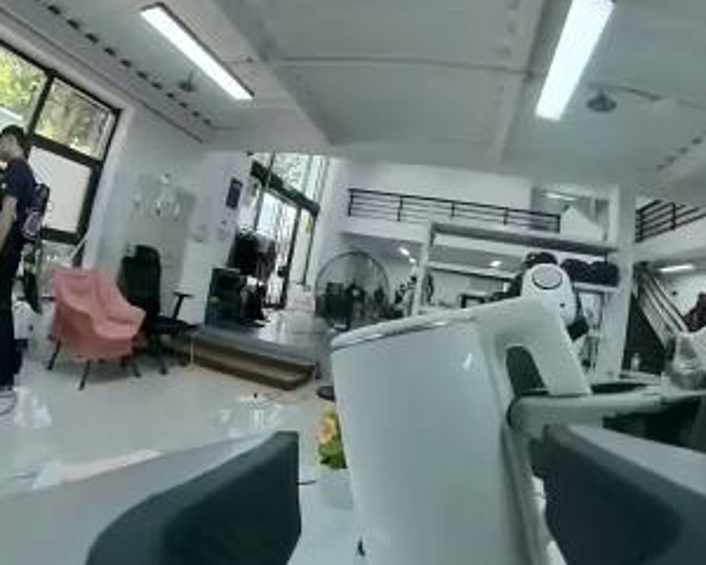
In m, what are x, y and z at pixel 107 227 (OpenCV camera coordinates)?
(-2.551, -0.538, 3.409)

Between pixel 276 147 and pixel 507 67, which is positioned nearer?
pixel 507 67

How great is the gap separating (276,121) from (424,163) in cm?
183.3

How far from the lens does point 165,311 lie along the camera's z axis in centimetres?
389.3

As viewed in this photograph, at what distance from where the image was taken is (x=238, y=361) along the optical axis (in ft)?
12.103

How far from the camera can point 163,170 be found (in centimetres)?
401.2

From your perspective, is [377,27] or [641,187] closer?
[377,27]

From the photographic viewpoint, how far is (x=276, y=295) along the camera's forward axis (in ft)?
17.633

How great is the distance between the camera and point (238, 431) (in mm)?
2331

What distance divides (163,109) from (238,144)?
100.3 centimetres

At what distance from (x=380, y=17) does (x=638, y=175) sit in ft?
10.456

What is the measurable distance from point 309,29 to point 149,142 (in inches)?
97.76

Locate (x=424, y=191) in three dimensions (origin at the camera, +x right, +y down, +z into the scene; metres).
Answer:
(1.016, -1.323, 4.970)

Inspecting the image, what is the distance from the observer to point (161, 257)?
3762mm

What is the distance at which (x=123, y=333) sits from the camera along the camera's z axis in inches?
108.56

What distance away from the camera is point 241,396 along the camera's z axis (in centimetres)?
300.9

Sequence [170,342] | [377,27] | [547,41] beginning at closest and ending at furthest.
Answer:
[547,41], [377,27], [170,342]
